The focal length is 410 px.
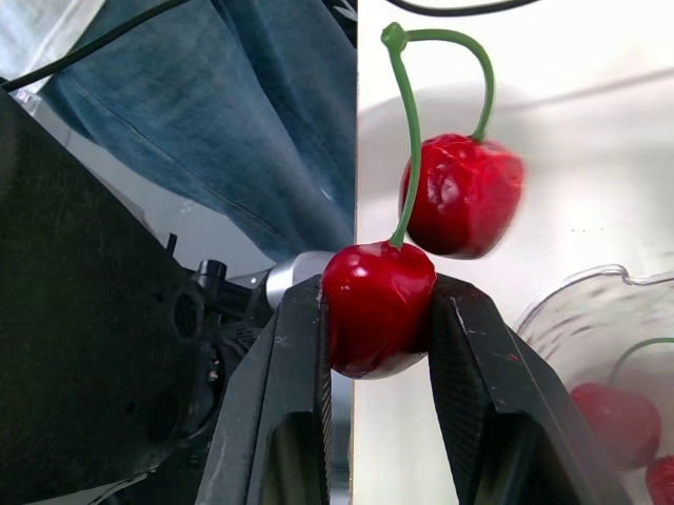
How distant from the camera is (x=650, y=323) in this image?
0.175 meters

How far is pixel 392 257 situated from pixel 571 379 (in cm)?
14.2

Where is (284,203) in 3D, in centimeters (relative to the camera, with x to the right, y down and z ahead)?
(-7.8, -7.6, 63.3)

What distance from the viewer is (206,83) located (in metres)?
0.455

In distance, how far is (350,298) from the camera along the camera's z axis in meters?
0.084

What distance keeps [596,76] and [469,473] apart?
0.263 m

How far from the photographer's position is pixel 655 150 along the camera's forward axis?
208mm

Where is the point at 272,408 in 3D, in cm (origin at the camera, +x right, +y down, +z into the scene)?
(-0.9, 2.3, 6.1)

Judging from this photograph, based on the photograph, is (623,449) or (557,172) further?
(557,172)

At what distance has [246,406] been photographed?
6.2 cm

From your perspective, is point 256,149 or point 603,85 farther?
point 256,149

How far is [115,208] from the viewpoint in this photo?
23.1 cm

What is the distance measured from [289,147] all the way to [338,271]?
55.8 cm

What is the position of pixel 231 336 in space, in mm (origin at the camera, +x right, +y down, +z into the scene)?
(-88, 70, 347)

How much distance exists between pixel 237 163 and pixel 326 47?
11.98 inches

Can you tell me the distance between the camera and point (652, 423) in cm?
15.2

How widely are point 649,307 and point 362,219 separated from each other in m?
0.167

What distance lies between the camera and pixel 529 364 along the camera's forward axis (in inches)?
2.58

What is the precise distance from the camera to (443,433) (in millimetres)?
80

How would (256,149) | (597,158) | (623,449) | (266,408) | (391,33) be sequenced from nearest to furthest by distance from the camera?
1. (266,408)
2. (391,33)
3. (623,449)
4. (597,158)
5. (256,149)

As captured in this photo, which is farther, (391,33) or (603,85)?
(603,85)

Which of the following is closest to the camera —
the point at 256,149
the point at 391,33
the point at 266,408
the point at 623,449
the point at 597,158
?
the point at 266,408
